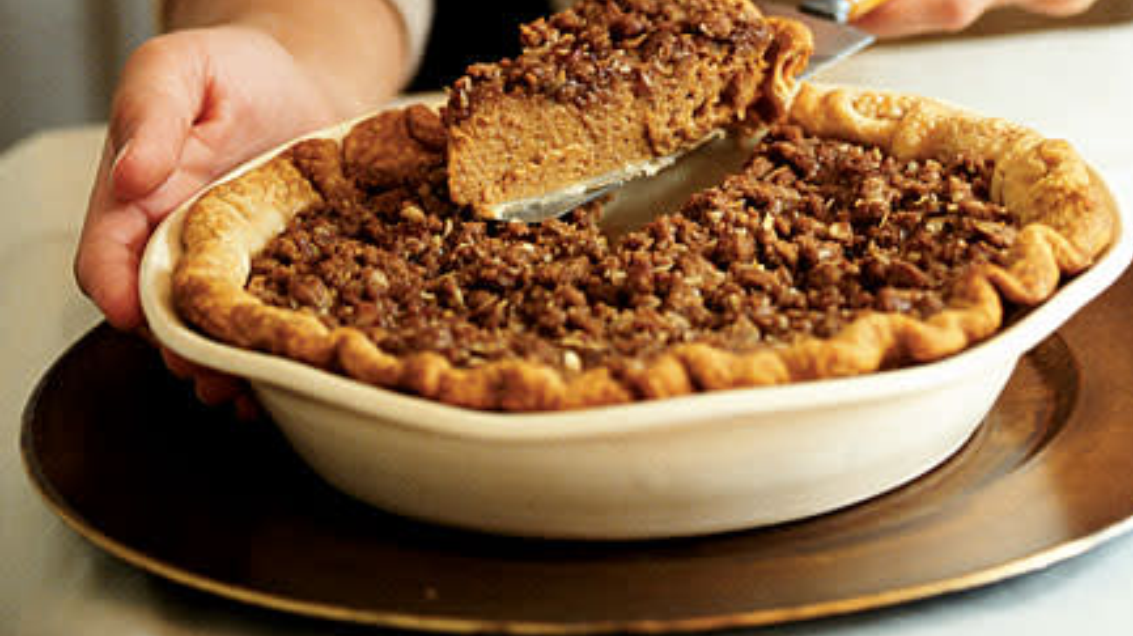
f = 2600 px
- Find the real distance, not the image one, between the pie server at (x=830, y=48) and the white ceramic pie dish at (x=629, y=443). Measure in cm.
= 22.6
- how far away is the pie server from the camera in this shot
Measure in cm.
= 79.6
